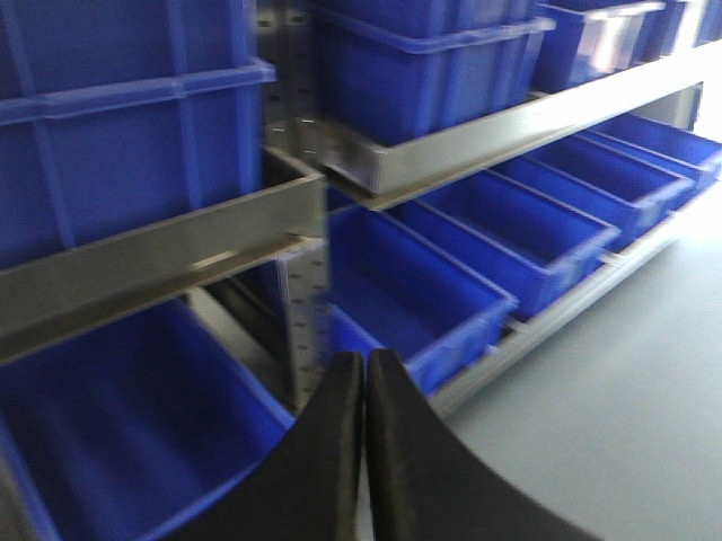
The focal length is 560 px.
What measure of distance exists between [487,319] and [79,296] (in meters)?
0.813

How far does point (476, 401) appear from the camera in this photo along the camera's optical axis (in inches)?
57.45

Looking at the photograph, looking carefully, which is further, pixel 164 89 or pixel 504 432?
pixel 504 432

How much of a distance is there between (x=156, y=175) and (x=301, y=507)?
1.901 ft

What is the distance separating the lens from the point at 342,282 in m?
1.536

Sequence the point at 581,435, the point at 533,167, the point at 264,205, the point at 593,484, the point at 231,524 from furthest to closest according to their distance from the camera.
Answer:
the point at 533,167 > the point at 581,435 > the point at 593,484 > the point at 264,205 > the point at 231,524

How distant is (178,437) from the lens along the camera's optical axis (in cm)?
101.5

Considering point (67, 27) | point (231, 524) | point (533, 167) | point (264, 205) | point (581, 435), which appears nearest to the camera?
point (231, 524)

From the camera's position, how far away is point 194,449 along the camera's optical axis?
1003mm

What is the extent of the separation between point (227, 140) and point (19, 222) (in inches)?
8.72

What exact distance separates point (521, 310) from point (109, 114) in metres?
1.107

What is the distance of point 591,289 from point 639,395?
30.4cm

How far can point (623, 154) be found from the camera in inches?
76.49

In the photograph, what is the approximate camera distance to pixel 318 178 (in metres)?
0.736

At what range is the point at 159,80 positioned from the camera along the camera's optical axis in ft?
1.776

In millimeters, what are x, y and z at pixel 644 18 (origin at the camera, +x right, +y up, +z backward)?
(640, 529, -1277)

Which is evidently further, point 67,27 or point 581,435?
point 581,435

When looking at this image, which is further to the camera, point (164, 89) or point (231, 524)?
point (164, 89)

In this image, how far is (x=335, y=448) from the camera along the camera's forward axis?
0.260 ft

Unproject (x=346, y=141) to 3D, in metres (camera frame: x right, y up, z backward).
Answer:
(-0.023, 0.175, -0.888)

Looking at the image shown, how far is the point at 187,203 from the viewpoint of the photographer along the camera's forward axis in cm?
63.7

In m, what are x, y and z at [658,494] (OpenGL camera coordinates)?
(0.634, -0.521, -1.208)

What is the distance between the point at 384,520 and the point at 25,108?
50.8cm
